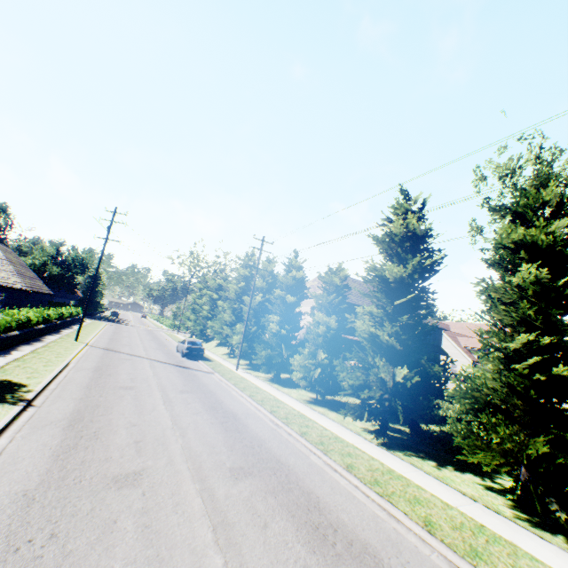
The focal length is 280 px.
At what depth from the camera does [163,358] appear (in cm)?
2380

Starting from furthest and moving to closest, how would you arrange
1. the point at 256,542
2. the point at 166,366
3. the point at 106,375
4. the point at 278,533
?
the point at 166,366 → the point at 106,375 → the point at 278,533 → the point at 256,542

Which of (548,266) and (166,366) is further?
(166,366)

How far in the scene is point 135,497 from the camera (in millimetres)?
5801

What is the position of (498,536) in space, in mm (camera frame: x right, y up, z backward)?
(5003, -5894, -6629)

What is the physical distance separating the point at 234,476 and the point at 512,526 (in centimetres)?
716

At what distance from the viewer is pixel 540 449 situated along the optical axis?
280 inches

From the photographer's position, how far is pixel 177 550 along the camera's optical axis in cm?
467

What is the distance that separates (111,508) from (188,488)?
5.20 ft

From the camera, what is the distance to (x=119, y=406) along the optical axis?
35.1 feet

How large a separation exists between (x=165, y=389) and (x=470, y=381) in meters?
13.6

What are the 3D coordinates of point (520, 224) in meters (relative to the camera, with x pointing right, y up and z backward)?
(7.82, 1.95, -9.39)

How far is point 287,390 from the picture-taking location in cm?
1962

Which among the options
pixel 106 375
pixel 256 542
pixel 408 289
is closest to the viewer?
pixel 256 542

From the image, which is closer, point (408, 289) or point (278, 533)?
point (278, 533)

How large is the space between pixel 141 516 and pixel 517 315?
11.0m

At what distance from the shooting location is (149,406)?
11.3 meters

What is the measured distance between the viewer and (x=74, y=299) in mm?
65062

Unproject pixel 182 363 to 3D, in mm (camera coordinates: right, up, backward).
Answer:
(-8202, -6411, -22922)

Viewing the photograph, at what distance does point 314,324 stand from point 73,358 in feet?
48.9

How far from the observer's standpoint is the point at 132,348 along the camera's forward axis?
26.0 m

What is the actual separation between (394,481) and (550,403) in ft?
16.9

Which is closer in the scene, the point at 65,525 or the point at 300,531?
the point at 65,525
